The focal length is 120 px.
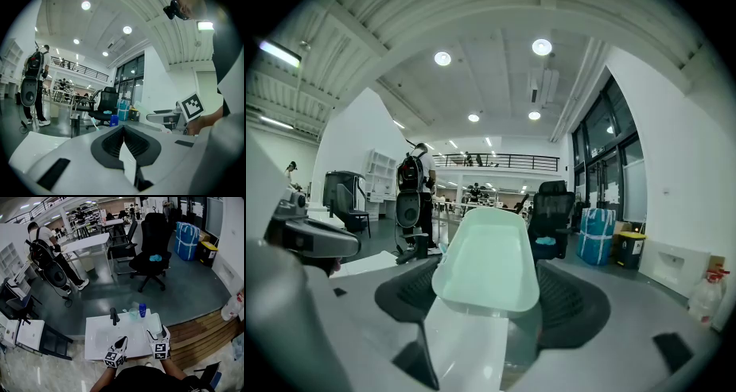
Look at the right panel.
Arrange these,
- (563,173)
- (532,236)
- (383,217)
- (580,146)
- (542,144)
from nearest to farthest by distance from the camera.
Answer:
(532,236) < (383,217) < (580,146) < (563,173) < (542,144)

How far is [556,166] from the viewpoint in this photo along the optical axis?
17.328 feet

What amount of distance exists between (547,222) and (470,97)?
5564mm

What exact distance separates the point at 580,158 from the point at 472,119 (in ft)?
15.551

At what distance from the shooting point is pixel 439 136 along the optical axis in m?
6.106

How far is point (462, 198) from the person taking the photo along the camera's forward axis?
596.8cm

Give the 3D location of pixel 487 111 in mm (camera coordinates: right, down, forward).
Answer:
(-159, -3970, 5016)

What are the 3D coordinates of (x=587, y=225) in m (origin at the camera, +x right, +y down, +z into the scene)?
(1.556, 0.460, 1.598)

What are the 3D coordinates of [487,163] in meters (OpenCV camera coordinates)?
(-0.141, -1.677, 6.063)

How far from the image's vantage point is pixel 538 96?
3585mm

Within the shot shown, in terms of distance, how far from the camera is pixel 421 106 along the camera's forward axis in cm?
449.2

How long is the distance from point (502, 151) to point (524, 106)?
228.9 centimetres

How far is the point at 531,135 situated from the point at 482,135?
2431 millimetres

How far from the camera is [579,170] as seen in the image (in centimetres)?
387.9

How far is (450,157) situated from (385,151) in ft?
12.765

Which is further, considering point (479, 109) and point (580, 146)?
point (479, 109)

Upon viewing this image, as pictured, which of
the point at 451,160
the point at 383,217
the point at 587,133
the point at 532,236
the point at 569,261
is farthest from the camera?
the point at 451,160

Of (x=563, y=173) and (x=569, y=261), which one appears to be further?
(x=563, y=173)

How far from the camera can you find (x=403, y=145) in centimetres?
338.5

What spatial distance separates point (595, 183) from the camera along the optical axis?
9.679 ft

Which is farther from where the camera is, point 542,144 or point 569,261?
point 542,144

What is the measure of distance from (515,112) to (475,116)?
180.2 centimetres

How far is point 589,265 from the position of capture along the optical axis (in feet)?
4.339
